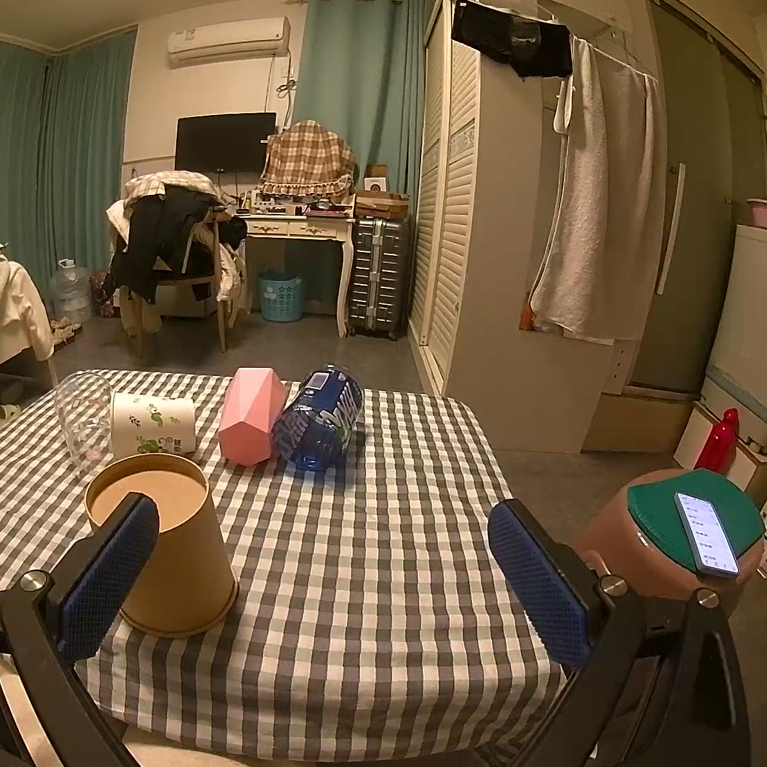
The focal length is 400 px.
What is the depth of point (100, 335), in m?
2.202
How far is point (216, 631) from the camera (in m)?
0.203
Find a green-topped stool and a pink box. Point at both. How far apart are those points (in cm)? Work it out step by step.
Green-topped stool: pixel (638, 539), depth ≈ 33.9 cm
Pink box: pixel (255, 397), depth ≈ 37.8 cm
Gap in the image plane ≈ 47.5 cm
Depth gap = 37.8 − 33.9 = 3.9 cm
Distance = √(gap in the image plane² + depth gap²) = √(47.5² + 3.9²) = 47.7 cm
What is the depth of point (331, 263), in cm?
254.2
